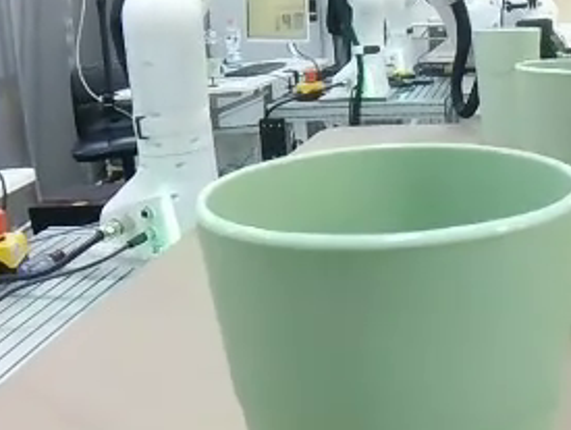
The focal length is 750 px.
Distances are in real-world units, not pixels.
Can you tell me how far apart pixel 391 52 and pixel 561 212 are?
2948mm

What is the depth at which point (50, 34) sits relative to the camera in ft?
16.24

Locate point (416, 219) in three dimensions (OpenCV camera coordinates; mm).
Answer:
(36, 1, 204)

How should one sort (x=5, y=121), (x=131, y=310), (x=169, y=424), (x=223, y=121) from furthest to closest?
1. (x=5, y=121)
2. (x=223, y=121)
3. (x=131, y=310)
4. (x=169, y=424)

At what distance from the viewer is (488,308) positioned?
13.0 centimetres

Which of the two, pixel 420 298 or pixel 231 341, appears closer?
pixel 420 298

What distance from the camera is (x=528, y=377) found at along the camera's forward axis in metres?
0.14

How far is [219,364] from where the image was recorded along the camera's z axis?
44.6 centimetres

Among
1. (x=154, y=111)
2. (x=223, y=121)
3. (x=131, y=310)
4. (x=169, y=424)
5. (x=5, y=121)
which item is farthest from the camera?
(x=5, y=121)

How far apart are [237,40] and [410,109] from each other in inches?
72.16

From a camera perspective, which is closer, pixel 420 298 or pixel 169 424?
pixel 420 298

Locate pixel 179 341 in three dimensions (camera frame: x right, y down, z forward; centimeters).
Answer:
(-7.1, 8.2, 48.3)

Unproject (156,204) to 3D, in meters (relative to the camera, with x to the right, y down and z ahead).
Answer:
(-0.187, -0.017, 1.068)

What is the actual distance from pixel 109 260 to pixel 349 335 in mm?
986

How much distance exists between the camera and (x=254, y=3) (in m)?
4.00

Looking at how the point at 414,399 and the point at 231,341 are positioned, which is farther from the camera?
the point at 231,341

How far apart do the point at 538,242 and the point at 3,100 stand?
472.5cm

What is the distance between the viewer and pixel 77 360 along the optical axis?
1.545 ft

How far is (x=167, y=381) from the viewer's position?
0.43 m

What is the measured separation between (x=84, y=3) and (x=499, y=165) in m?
5.49

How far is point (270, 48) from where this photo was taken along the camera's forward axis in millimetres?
4043

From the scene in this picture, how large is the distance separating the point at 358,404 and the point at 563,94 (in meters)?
0.30

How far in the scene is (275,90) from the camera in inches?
120.40
